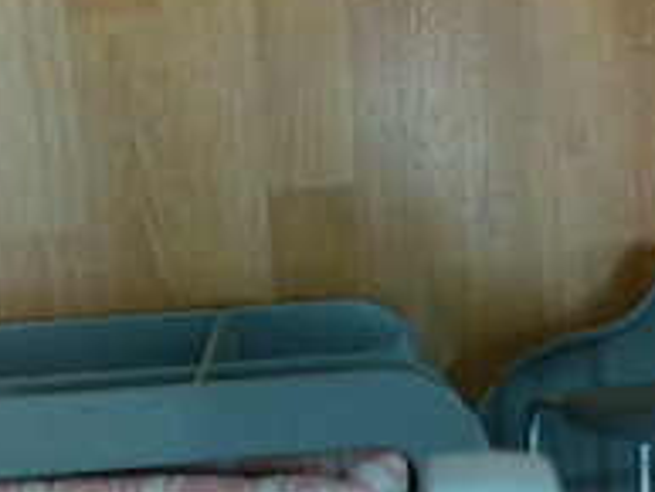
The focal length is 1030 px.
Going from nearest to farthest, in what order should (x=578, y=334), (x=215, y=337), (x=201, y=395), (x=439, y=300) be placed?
1. (x=201, y=395)
2. (x=215, y=337)
3. (x=578, y=334)
4. (x=439, y=300)

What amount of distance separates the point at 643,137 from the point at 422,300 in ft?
0.282

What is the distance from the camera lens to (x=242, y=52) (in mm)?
315

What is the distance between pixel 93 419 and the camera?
201 millimetres

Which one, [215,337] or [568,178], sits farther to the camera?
[568,178]

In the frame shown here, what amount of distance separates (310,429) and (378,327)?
10.8cm

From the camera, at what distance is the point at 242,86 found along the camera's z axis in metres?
0.316

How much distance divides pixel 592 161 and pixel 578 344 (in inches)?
2.41

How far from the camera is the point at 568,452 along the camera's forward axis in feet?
0.994

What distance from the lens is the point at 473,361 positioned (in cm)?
32.5

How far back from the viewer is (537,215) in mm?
322

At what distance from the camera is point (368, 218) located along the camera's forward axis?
1.051ft

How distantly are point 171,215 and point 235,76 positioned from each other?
0.046 meters

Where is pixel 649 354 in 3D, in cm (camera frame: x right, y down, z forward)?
(9.6, 3.2, 30.2)

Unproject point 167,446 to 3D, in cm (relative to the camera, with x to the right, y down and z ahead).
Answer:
(-3.1, 3.9, 20.3)

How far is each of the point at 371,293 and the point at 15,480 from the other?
14.2 cm

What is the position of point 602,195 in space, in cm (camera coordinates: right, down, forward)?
(8.6, -1.6, 32.3)

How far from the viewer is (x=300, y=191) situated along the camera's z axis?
12.55 inches

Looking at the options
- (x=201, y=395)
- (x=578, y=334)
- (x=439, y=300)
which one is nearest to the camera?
(x=201, y=395)

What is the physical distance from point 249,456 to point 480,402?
137 millimetres

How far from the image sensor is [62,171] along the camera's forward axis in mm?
315

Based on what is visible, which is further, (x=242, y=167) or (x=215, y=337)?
(x=242, y=167)

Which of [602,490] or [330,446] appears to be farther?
[602,490]
